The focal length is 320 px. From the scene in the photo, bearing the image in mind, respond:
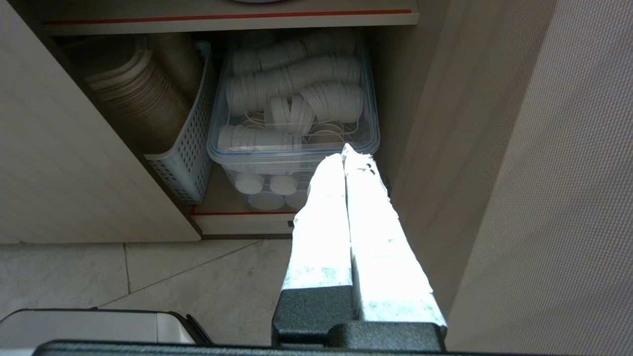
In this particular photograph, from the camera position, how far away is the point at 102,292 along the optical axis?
2.399ft

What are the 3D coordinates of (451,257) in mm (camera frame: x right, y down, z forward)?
(153, 88, 363)

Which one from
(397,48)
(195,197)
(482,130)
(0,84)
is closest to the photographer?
(482,130)

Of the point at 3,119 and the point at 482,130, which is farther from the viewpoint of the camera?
the point at 3,119

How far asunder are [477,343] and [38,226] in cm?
82.7

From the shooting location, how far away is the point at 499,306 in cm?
28.0

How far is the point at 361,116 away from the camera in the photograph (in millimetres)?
664

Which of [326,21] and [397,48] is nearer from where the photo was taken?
[326,21]

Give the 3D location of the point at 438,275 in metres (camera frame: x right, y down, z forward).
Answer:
(0.154, 0.121, 0.404)

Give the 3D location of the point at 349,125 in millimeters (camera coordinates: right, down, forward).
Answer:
(69, -120, 685)

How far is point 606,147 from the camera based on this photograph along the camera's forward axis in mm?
165

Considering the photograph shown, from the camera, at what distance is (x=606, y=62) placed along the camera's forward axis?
0.16m

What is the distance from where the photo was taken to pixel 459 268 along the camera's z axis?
1.139 ft

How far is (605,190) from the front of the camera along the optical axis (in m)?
0.17

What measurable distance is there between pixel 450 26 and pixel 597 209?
0.701 ft

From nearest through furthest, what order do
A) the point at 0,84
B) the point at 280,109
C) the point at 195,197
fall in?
the point at 0,84 → the point at 280,109 → the point at 195,197

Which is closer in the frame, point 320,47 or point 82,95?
point 82,95

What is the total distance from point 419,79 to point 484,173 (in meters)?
0.19

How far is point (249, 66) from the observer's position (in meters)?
0.69

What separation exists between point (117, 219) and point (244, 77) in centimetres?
38.9

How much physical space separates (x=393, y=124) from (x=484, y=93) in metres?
0.29

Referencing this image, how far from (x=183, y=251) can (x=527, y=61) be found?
78.6 cm

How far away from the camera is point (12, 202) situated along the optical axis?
579 mm
